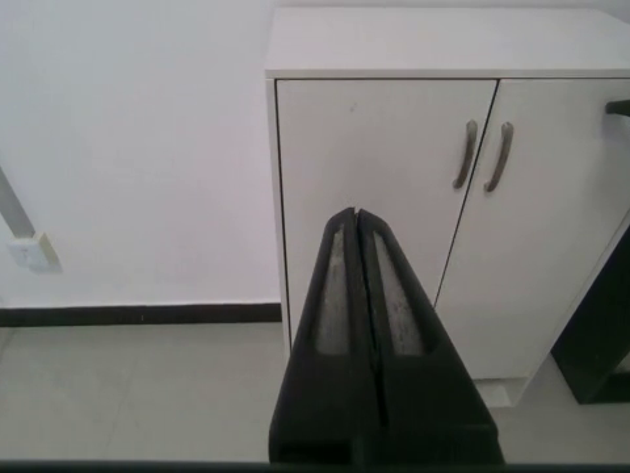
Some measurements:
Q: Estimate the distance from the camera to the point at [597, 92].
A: The point at [597, 92] sits about 42.9 centimeters away.
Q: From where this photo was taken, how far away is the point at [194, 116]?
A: Roughly 68.7 centimeters from the viewpoint.
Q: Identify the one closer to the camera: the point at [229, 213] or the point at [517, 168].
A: the point at [517, 168]
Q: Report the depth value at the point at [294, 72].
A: Close to 40.0 centimeters.
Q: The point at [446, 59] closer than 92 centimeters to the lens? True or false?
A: True.
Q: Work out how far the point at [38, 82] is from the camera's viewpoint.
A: That's 64.7 centimeters.
